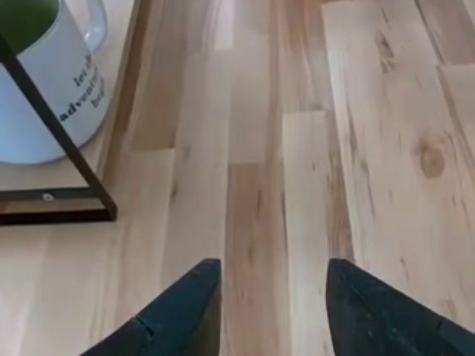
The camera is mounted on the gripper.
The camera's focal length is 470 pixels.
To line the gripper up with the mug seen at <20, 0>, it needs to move 15.3 cm left.
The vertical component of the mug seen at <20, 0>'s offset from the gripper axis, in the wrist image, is 7.4 cm up.
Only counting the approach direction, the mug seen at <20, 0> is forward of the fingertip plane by 23.3 cm.
